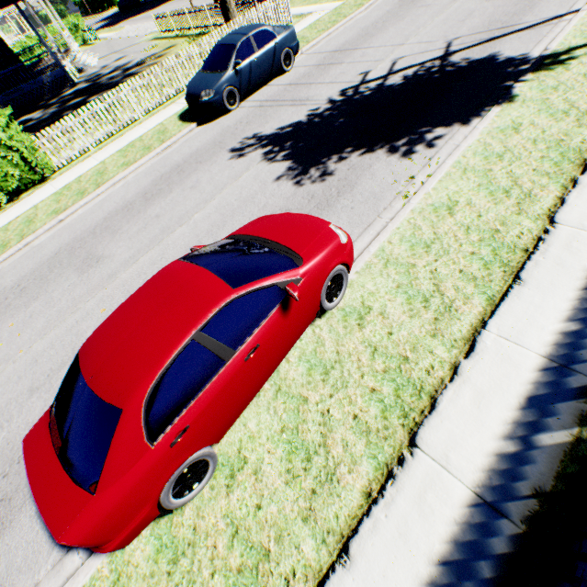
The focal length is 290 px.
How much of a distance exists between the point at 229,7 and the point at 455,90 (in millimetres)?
14322

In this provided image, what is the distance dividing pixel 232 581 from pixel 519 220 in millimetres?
6117

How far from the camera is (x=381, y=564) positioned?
2.81 metres

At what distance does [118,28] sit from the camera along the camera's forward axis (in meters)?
34.4

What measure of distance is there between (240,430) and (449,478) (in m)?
2.47

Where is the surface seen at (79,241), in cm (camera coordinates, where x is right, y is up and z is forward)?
(-587, 144, 806)

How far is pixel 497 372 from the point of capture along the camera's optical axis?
11.5 feet

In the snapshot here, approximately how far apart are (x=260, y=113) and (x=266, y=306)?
9.01 m

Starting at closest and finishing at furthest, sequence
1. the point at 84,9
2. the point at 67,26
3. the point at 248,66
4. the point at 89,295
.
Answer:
the point at 89,295 < the point at 248,66 < the point at 67,26 < the point at 84,9

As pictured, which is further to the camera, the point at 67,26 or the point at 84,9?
the point at 84,9

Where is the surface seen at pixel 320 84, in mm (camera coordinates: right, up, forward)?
(910, 7136, 10040)

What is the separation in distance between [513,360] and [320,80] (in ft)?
35.4

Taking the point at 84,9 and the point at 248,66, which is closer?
the point at 248,66

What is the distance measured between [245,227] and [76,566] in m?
4.93

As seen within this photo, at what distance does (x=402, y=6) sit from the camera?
12657 millimetres

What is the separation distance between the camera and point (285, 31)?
10.9 meters

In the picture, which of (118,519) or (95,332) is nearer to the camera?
(118,519)

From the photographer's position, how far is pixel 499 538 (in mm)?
2712

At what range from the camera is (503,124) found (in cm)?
615

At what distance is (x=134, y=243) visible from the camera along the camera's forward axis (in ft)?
23.9

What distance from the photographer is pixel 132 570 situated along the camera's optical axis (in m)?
3.29

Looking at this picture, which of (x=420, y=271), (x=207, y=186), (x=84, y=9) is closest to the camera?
(x=420, y=271)

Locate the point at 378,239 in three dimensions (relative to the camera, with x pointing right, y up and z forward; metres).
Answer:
(1.49, 0.96, 5.20)
